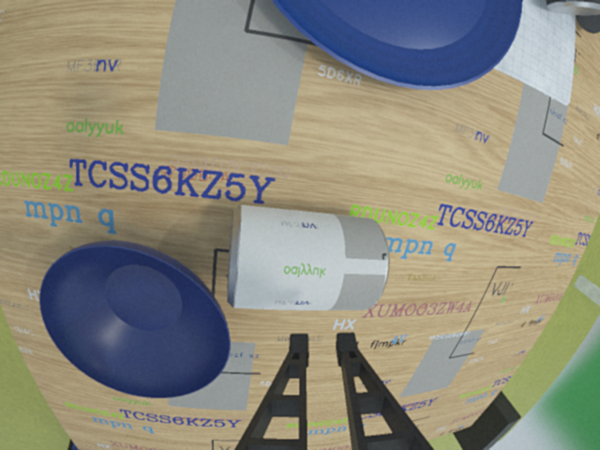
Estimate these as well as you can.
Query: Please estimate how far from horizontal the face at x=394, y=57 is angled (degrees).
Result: 24 deg
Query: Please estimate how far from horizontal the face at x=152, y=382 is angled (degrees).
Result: 63 deg
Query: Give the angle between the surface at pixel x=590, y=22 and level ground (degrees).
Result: 90 deg
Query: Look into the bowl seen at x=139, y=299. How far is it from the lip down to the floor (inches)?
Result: 2.0 in
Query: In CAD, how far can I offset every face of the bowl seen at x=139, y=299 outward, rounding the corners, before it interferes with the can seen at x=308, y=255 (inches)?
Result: 0.3 in
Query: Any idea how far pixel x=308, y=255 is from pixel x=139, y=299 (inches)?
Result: 6.8 in
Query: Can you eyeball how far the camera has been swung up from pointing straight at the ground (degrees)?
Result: 26 deg
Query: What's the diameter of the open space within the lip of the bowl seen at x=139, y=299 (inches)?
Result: 6.5 in
